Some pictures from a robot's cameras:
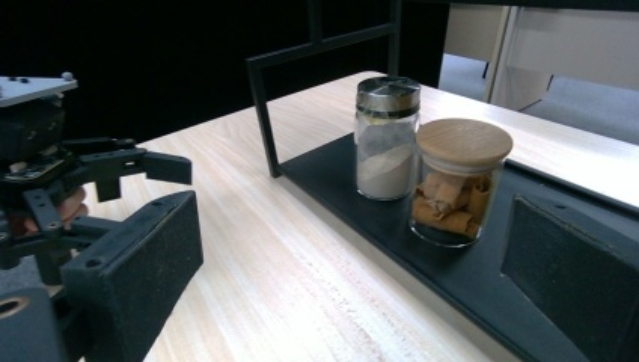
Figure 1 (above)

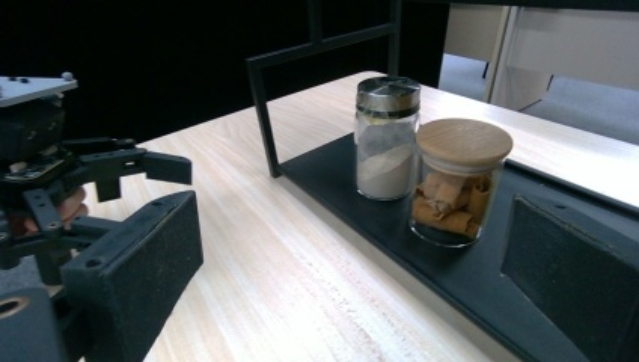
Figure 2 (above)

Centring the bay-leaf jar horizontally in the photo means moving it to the left.
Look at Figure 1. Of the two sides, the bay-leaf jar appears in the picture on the right.
